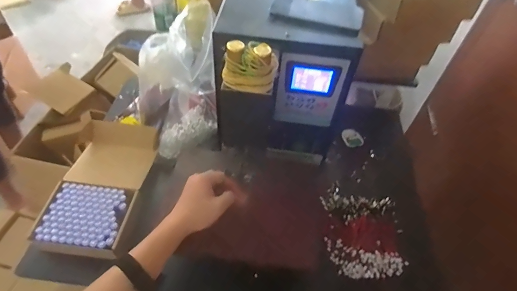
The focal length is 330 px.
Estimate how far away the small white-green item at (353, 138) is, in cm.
87.9
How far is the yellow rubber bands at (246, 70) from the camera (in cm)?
41.9
